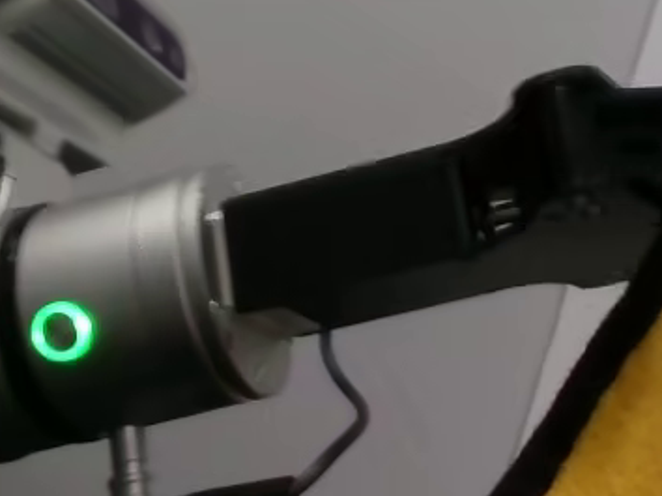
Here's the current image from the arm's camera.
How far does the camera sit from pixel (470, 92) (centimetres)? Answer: 71.5 cm.
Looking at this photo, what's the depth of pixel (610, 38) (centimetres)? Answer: 76.7 cm.
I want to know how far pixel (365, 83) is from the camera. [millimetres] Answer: 677 mm.
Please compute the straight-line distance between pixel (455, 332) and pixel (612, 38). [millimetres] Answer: 237 mm.
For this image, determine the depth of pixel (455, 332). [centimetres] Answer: 71.5 cm.
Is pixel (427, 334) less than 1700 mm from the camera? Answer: Yep.
